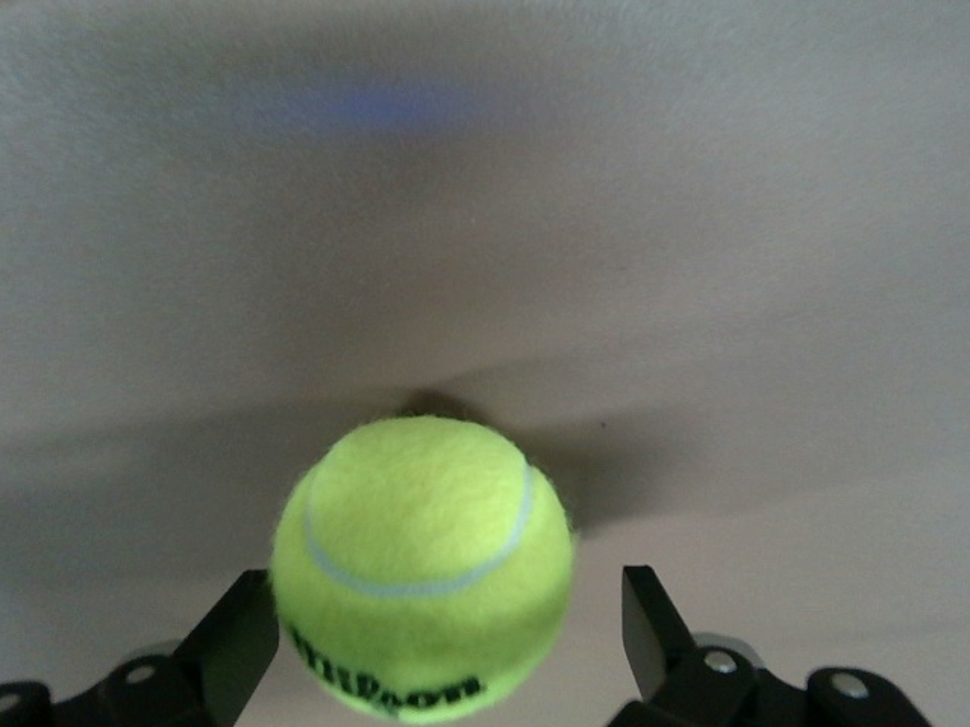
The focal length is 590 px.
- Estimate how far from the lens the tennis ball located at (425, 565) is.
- Roughly 11.1 cm.
